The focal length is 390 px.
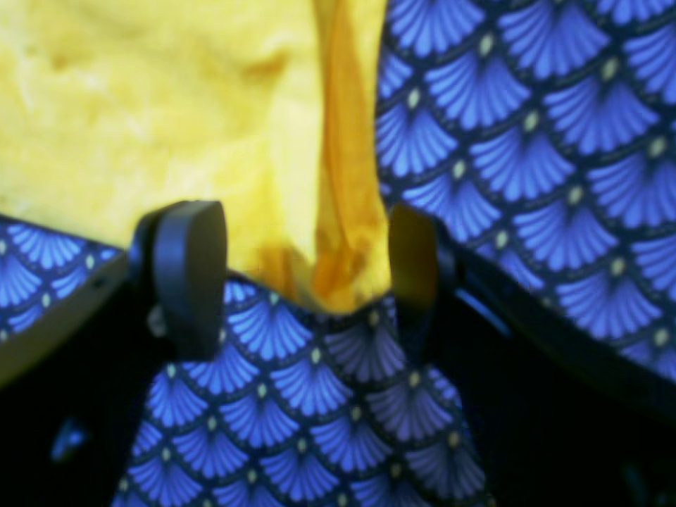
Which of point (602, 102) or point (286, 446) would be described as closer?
point (602, 102)

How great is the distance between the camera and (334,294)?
143mm

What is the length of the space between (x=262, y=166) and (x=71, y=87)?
0.077 metres

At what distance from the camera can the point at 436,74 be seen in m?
0.133

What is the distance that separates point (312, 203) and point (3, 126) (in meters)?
0.125

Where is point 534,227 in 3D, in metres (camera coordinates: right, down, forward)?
(0.068, -0.009, 0.141)

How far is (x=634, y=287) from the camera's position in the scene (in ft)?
0.464

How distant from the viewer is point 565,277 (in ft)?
0.469

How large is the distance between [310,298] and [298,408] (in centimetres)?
4.9

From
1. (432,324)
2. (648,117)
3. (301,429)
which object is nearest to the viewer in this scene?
(432,324)

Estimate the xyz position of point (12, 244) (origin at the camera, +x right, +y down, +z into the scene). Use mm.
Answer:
(-137, -4, 150)

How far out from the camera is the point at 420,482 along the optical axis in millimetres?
160

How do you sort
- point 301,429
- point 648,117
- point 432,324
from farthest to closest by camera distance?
1. point 301,429
2. point 648,117
3. point 432,324

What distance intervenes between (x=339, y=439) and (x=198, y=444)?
61 millimetres

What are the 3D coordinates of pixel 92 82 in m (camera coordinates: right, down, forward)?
(-0.090, -0.063, 0.134)

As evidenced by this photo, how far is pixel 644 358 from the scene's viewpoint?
0.146 metres

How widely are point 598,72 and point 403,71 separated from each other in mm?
61

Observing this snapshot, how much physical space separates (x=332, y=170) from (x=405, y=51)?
0.046 metres

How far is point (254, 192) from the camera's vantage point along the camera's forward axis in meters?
0.138

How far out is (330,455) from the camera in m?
0.160

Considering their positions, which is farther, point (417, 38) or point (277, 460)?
point (277, 460)

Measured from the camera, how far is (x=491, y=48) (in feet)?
0.430

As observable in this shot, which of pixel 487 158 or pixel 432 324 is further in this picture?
pixel 487 158
